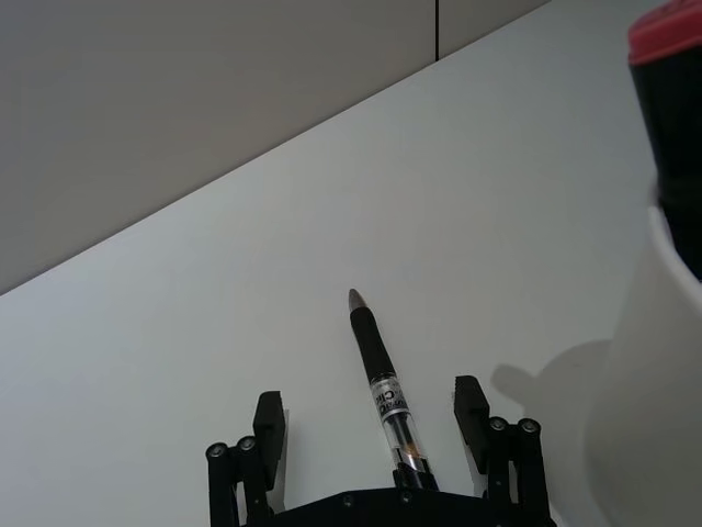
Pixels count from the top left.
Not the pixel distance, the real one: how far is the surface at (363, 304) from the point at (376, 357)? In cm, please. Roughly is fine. 3 centimeters
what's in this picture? A black and clear pen lies on a white surface between the black gripper jaws, with a white cup-like container at the right holding a black object with a red top.
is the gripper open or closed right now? The gripper is open.
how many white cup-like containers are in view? Just one.
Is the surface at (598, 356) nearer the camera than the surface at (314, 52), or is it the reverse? The surface at (598, 356)
